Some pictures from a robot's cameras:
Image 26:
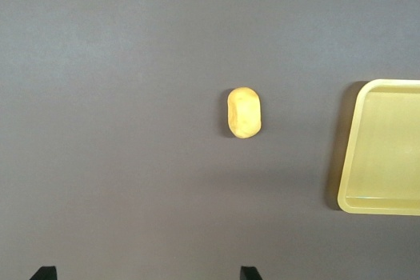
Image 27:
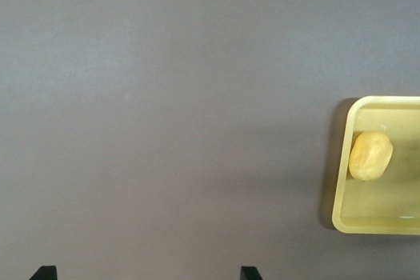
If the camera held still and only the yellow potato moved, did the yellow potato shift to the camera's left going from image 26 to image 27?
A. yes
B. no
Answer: B
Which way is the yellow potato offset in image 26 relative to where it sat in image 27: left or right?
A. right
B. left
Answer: B
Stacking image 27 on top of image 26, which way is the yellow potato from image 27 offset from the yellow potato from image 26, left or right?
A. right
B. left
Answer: A
